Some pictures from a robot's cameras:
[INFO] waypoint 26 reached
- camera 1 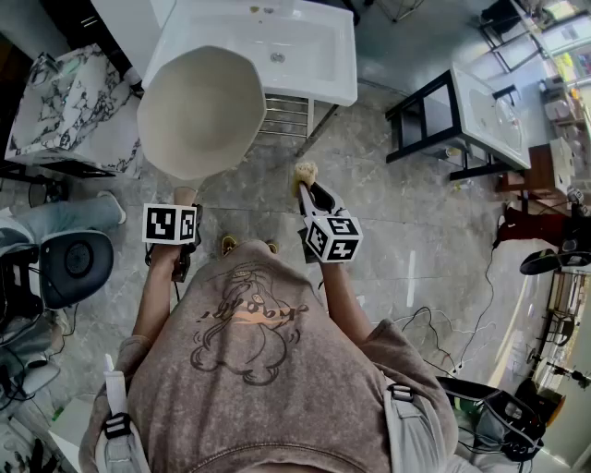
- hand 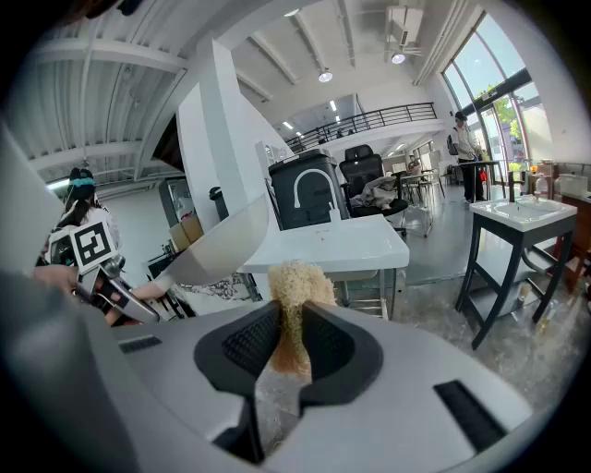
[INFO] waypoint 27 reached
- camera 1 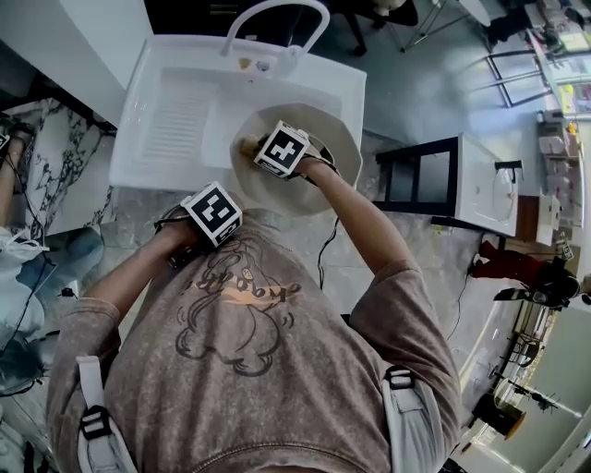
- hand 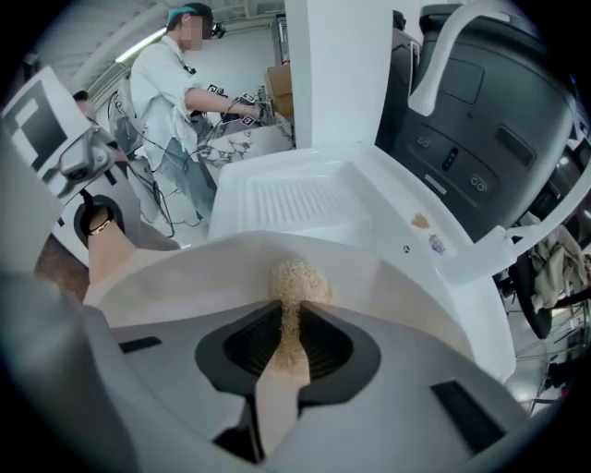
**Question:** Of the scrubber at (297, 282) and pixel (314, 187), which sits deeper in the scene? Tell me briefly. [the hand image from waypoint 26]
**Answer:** Pixel (314, 187) is further.

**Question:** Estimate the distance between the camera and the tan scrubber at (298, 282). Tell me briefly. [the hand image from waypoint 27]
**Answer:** It's 11.2 cm away.

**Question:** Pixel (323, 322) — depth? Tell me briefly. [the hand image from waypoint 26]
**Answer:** 7.7 cm from the camera.

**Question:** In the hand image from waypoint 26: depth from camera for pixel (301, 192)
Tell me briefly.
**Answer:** Roughly 108.7 cm.

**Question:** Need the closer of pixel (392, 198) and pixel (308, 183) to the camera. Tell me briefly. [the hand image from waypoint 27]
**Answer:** That's pixel (392, 198).

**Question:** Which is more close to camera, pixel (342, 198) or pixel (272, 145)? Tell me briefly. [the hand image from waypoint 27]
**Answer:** It's pixel (342, 198).

